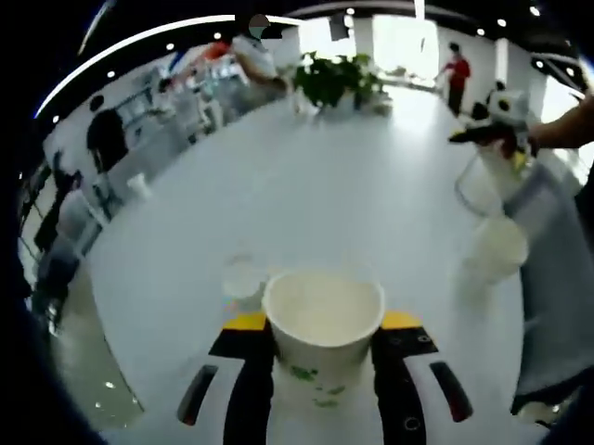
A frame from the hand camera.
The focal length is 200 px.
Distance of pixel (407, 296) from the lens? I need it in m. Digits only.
0.231
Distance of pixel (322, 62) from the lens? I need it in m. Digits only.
0.519
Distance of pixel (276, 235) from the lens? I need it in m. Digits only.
0.324
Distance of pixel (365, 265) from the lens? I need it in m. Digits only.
0.271
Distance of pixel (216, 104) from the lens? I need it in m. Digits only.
2.039
